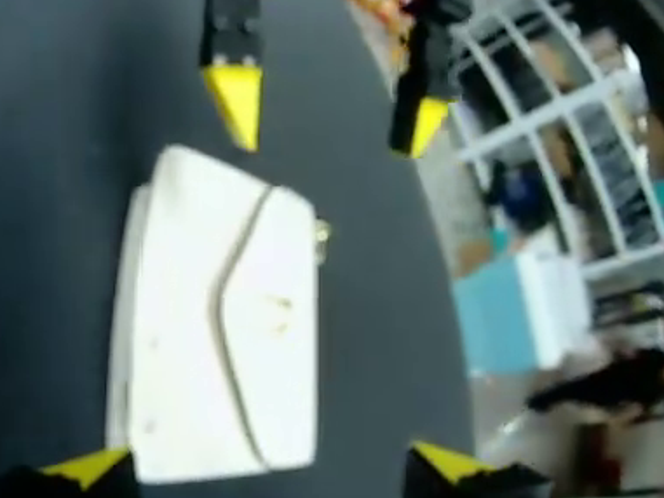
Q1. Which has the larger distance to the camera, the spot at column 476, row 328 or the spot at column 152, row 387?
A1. spot at column 476, row 328

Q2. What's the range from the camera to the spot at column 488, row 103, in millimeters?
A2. 3322

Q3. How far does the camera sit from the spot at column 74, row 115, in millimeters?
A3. 235

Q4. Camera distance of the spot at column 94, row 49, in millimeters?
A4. 266

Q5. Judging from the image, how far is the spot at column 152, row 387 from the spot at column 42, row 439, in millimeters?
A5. 90

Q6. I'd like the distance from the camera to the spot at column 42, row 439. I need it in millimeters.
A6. 150

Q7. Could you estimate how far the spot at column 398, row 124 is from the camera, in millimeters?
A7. 202

